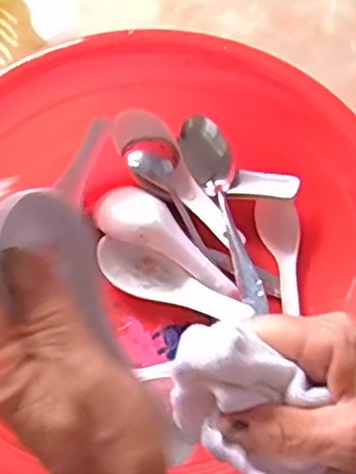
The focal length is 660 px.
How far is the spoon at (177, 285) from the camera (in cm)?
44.1
